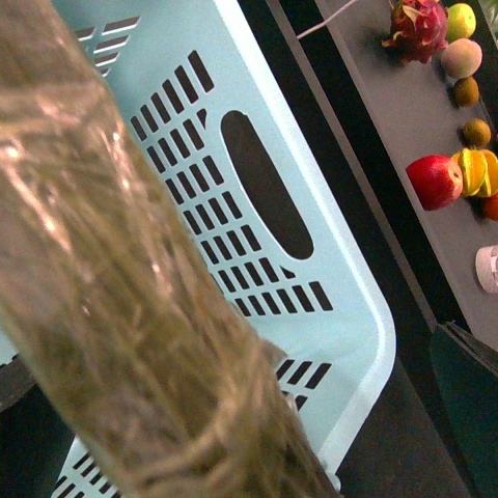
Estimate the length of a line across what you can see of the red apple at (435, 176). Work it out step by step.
Real size ≈ 8.9 cm
Edges: (426, 157), (449, 203)
Size in the image = √((449 - 426)² + (203 - 157)²) = 51 px
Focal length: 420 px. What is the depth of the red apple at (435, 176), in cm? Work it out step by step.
Depth = focal length · real size / size in the image = 420 · 8.9 / 51 = 73.3 cm
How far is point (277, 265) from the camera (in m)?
0.295
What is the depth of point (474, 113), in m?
1.025
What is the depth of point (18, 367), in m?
0.080
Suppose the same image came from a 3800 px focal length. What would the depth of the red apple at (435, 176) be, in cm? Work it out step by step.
Depth = focal length · real size / size in the image = 3800 · 8.9 / 51 = 663.1 cm
